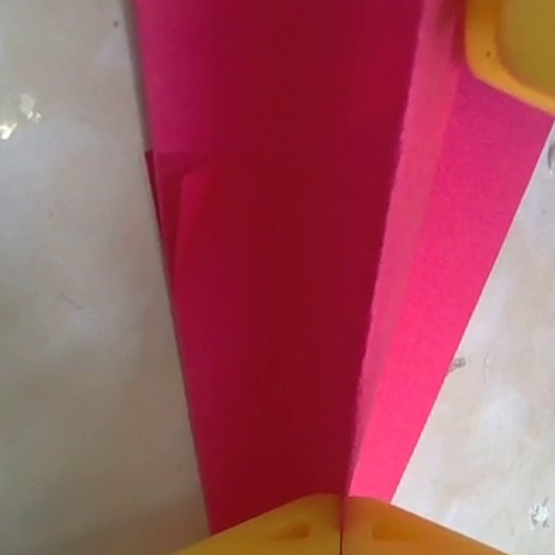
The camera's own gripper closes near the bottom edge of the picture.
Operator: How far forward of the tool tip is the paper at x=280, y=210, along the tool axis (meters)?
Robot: 0.012 meters from the fingertips.
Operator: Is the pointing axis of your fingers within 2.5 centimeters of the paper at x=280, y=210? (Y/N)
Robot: N
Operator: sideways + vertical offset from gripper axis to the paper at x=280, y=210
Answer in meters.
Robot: It's 0.008 meters left and 0.043 meters up.
